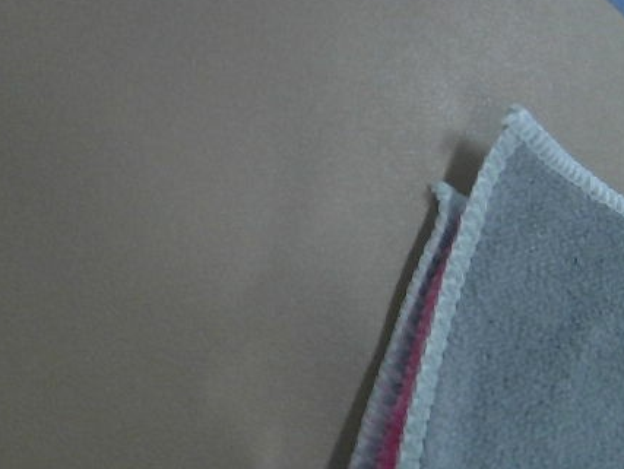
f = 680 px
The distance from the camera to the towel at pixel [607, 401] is 19.0 cm.
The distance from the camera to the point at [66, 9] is 14.7 cm.
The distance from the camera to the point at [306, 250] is 16.4 cm.
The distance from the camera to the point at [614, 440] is 18.9 cm.
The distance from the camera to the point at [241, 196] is 15.9 cm.
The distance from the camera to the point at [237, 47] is 16.2 cm.
